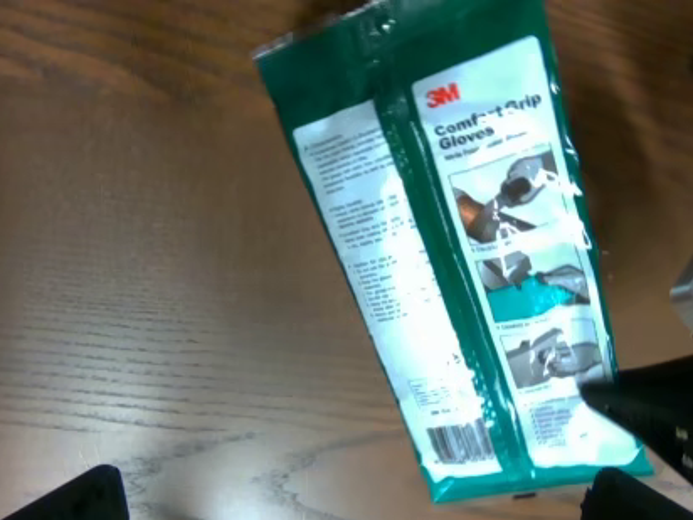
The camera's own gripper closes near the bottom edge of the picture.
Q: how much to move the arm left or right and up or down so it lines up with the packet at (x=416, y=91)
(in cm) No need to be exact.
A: right: 3 and up: 5
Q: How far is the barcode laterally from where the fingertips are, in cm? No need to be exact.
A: right: 7
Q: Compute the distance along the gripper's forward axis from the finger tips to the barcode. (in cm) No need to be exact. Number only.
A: 19
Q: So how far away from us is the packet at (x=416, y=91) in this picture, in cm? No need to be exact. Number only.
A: 24
